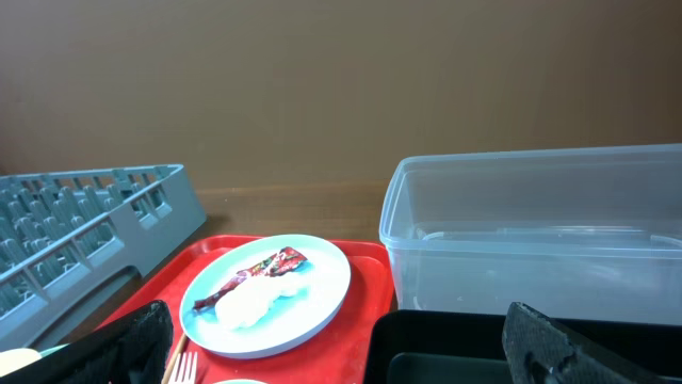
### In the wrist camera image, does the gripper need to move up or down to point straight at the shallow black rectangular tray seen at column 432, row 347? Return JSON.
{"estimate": "down"}

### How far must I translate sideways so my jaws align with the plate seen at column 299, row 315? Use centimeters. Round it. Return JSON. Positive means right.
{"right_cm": -4}

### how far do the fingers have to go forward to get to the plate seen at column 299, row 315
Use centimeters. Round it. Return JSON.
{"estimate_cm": 19}

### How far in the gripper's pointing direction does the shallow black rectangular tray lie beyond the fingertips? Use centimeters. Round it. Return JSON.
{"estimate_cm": 14}

